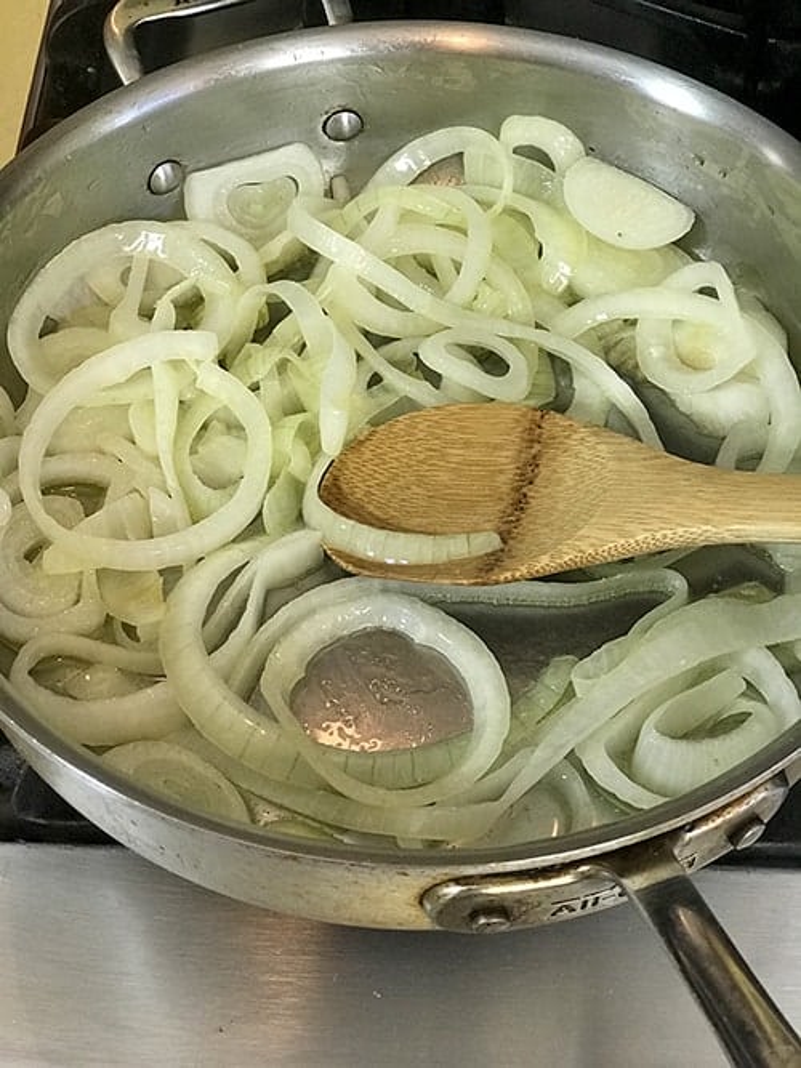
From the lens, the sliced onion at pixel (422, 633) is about 653 mm away.
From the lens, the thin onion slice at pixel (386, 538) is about 654 mm away.
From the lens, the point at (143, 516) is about 670 mm away.
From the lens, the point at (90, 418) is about 686 mm away.
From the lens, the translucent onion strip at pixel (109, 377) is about 677 mm away.
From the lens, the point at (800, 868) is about 611 mm away.
